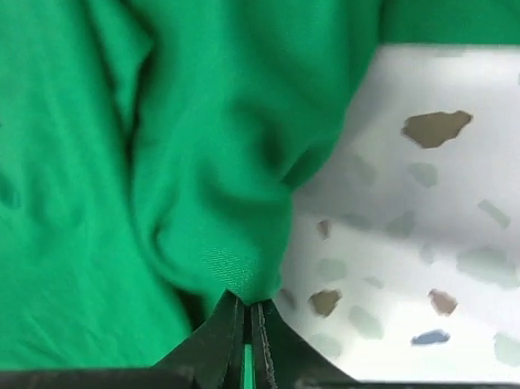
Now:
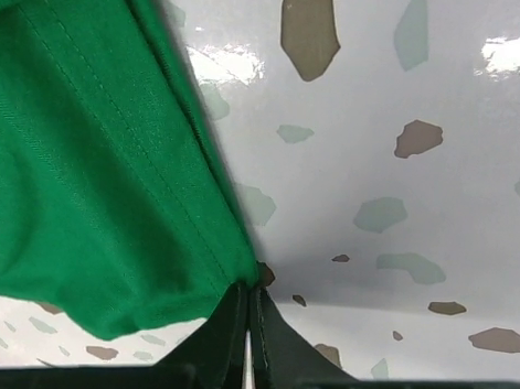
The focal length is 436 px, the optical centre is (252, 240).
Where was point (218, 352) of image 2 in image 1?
on the gripper
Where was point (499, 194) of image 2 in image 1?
out of view
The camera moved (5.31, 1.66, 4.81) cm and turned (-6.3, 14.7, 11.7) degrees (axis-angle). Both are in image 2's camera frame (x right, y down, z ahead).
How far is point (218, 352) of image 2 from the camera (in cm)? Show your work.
In image 1: it moves with the camera, so can't triangulate
Estimated depth ≈ 8.7 cm
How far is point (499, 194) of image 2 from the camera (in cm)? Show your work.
In image 1: out of view, so can't triangulate
Estimated depth ≈ 10.1 cm
